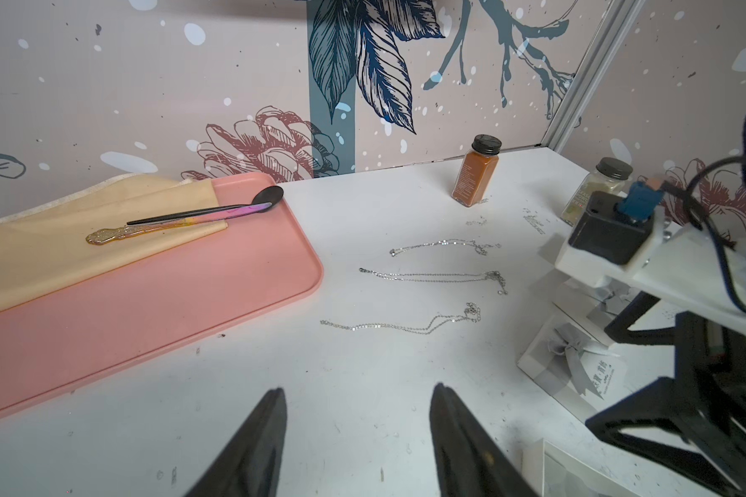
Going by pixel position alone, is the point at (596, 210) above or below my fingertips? Above.
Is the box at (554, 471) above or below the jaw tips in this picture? Below.
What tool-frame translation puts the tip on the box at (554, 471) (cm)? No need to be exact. right: 16, down: 17, forward: 6
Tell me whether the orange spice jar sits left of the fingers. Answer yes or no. No.
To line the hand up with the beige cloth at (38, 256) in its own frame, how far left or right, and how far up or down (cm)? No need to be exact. left: 37, down: 8
